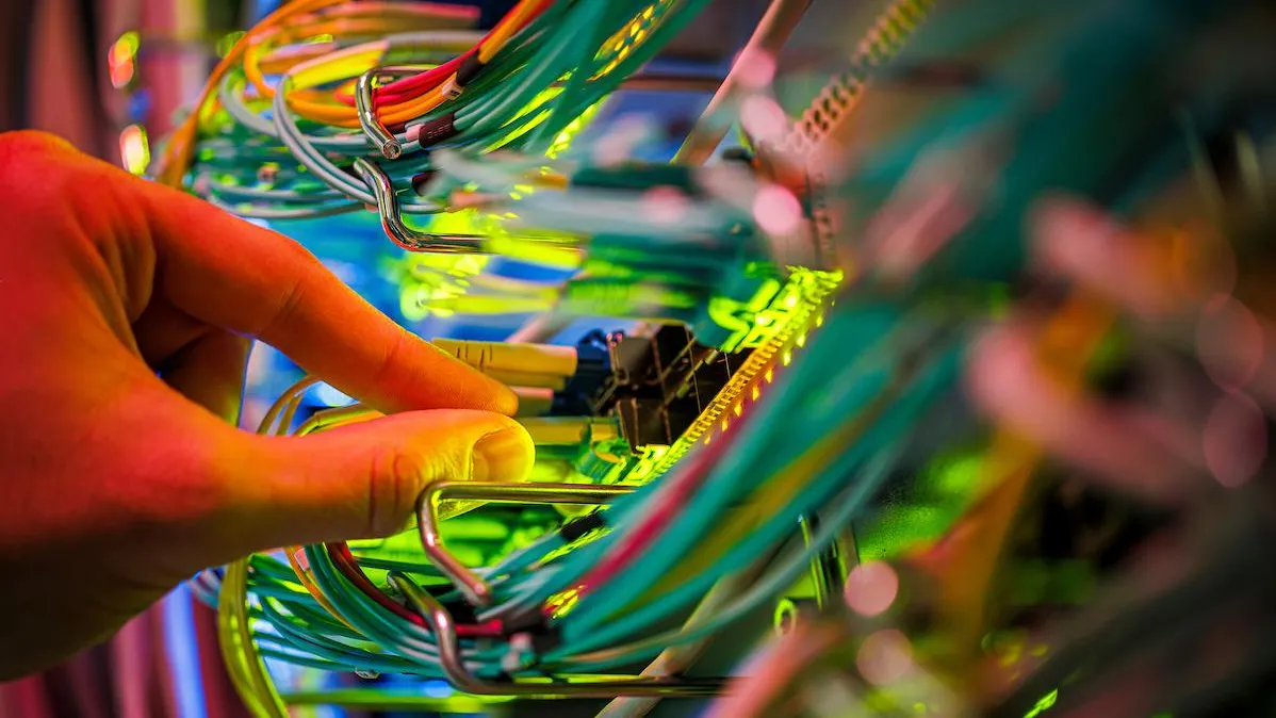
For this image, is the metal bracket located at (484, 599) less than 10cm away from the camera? no
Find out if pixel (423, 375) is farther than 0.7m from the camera no
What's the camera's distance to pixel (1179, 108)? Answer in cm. ~19.1cm
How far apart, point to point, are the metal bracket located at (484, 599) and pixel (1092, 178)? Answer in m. ~0.134m
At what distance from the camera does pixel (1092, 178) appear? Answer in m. ~0.189m
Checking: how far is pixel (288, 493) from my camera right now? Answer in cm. ~24.0cm
